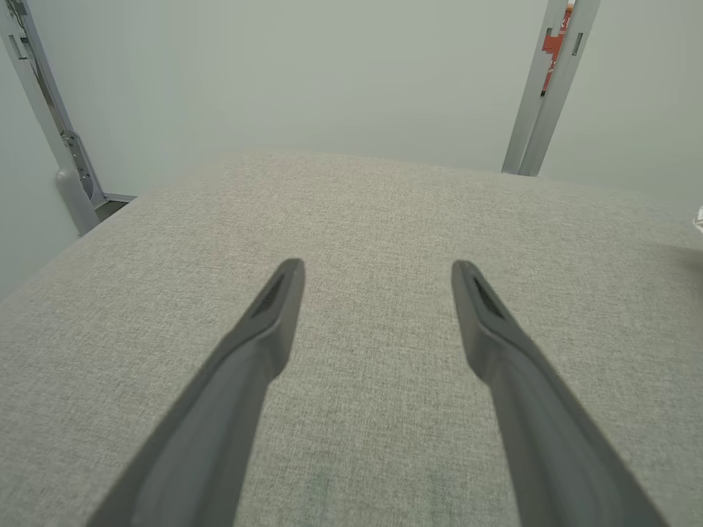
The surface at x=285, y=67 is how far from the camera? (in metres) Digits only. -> 0.670
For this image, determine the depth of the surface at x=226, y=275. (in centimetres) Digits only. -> 25.6
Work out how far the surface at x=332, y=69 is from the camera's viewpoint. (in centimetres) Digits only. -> 65.7
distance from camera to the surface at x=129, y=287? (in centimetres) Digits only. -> 25.2
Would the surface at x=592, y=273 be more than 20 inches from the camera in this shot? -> No.
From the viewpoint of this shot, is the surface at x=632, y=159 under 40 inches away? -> Yes.
